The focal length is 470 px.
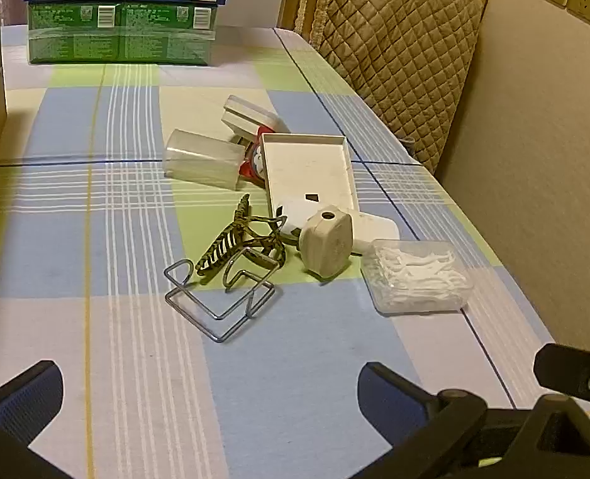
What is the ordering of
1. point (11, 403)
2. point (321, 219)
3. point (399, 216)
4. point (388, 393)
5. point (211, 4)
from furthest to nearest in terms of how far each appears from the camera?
point (211, 4)
point (399, 216)
point (321, 219)
point (388, 393)
point (11, 403)

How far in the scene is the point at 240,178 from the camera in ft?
1.49

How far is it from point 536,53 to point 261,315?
0.90 m

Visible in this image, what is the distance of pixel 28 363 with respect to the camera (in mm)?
252

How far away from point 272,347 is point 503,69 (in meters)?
0.94

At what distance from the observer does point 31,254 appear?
0.32 meters

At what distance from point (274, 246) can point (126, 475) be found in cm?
21.5

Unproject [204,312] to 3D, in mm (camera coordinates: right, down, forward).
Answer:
(-62, 51, 322)

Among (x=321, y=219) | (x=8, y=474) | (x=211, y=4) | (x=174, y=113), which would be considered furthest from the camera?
(x=211, y=4)

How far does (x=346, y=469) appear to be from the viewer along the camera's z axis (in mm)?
258

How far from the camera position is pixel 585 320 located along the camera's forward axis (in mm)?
813

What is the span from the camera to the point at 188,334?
12.00 inches

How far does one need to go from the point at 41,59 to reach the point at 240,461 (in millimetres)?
588

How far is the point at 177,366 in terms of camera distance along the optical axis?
284 mm

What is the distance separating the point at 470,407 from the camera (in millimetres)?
88

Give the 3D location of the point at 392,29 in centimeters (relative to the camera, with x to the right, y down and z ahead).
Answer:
(20.8, -41.5, 86.3)

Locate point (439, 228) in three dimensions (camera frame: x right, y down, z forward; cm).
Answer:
(15.1, -1.2, 47.4)

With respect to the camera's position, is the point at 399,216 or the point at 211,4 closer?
the point at 399,216

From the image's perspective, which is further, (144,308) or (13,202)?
(13,202)

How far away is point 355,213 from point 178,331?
0.633ft

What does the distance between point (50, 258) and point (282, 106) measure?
375 mm

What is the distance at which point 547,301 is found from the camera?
0.91 metres

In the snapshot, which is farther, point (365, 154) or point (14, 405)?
point (365, 154)
